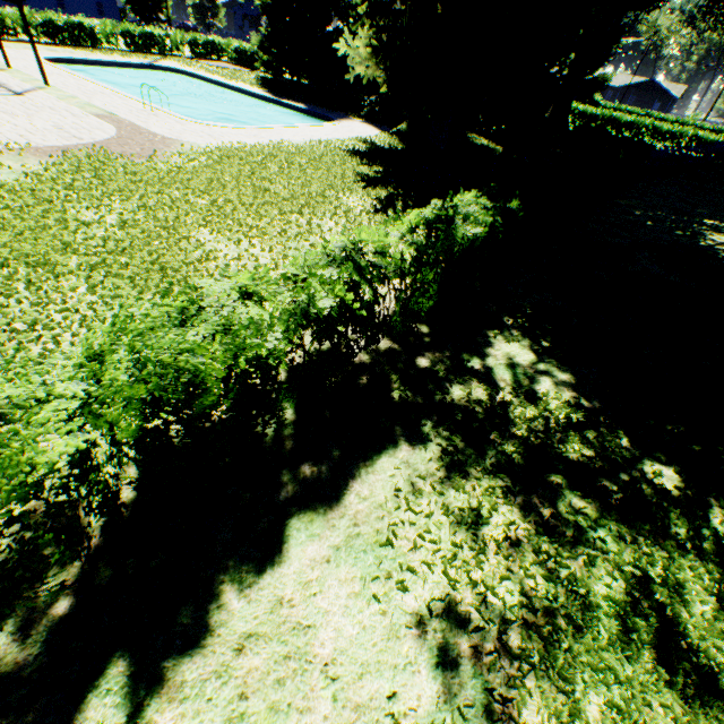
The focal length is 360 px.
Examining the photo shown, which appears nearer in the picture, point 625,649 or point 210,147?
point 625,649

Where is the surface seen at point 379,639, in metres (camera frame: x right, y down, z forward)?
(0.15, 2.35, 3.06)

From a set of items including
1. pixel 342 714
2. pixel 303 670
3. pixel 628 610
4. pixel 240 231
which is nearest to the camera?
pixel 342 714

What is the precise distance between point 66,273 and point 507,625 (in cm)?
838

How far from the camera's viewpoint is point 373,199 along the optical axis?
39.9 ft

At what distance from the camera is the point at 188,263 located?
290 inches

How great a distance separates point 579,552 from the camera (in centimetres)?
360

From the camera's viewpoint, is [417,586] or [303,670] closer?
[303,670]

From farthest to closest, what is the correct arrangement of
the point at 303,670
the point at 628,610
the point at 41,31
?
1. the point at 41,31
2. the point at 628,610
3. the point at 303,670

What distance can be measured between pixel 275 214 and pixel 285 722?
10.2 m

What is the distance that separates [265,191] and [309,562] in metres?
10.8

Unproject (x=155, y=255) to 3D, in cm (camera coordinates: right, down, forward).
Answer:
(-425, -220, 745)

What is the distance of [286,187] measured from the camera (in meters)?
11.9

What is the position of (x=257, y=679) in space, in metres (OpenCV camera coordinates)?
(-0.81, 2.44, 2.79)

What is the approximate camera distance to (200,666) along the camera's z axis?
9.21ft

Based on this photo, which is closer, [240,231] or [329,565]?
[329,565]

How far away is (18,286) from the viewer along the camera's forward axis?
6152 millimetres

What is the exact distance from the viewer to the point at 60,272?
21.5 ft

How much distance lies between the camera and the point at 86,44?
31.7 m

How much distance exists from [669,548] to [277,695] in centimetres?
396

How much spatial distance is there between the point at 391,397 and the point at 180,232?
6.59 metres

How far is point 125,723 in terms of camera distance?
2535mm

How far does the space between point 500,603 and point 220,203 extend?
35.1 feet
